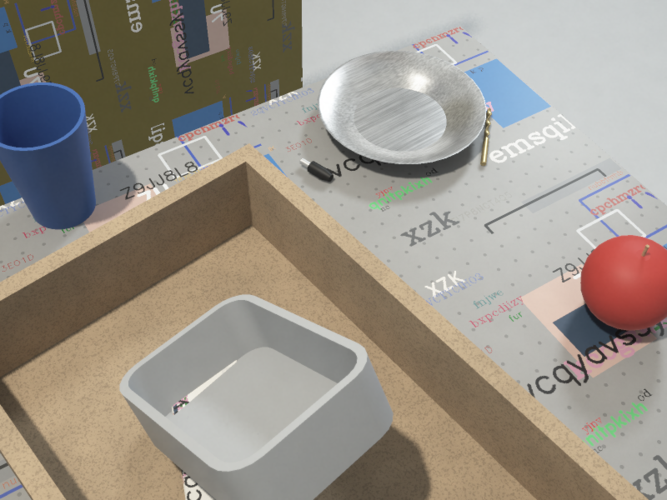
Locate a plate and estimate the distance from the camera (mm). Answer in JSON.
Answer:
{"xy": [402, 107], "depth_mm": 785}

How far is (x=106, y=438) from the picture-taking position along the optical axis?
57.5 cm

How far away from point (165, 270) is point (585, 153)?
0.378 meters

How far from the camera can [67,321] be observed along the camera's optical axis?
0.615 meters

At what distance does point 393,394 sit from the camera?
60.0cm

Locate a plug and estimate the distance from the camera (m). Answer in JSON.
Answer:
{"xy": [317, 170], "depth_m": 0.726}

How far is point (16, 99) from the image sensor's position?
652mm

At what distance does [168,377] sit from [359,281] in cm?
14.4

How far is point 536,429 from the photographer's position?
509 mm

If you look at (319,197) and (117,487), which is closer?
(117,487)

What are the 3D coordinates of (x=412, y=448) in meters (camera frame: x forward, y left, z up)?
(0.575, -0.053, -0.133)

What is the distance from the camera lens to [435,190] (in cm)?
72.7

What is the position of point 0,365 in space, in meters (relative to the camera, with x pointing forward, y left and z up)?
(0.595, 0.230, -0.080)

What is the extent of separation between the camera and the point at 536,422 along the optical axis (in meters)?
0.509

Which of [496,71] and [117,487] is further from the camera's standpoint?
[496,71]

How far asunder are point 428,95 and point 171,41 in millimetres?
454

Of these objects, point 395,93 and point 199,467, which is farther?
point 395,93

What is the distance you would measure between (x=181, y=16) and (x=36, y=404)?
25.46 inches

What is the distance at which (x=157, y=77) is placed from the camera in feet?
3.747
